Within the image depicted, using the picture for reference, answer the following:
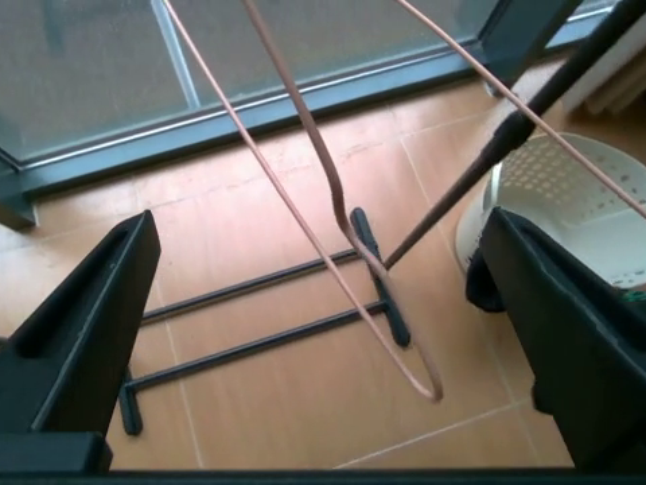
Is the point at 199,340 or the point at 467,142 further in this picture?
the point at 467,142

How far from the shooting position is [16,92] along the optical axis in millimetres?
919

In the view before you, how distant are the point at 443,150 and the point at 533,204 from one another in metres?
0.295

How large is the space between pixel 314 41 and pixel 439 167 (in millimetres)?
510

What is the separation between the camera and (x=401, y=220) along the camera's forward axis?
4.171 ft

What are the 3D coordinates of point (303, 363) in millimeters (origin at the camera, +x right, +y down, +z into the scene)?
(-53, 310, 1137)

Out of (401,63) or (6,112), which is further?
(401,63)

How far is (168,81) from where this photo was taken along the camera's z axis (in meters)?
1.067

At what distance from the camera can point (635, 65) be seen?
1197 mm

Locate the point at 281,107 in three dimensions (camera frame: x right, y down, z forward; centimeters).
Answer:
(-12.0, -38.9, 125.2)

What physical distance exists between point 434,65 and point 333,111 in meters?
0.333

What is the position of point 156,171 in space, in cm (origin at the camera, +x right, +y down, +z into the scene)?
(-47.8, -20.4, 122.8)

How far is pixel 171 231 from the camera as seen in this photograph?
3.904 ft

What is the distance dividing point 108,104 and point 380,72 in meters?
0.765

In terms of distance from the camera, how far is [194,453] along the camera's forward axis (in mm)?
1055

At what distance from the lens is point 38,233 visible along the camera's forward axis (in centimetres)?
115.5

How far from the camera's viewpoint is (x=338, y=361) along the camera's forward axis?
1148 millimetres

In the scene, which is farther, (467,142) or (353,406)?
(467,142)

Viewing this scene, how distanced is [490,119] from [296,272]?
0.773 metres

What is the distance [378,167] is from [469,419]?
0.721 meters

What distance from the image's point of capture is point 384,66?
51.68 inches
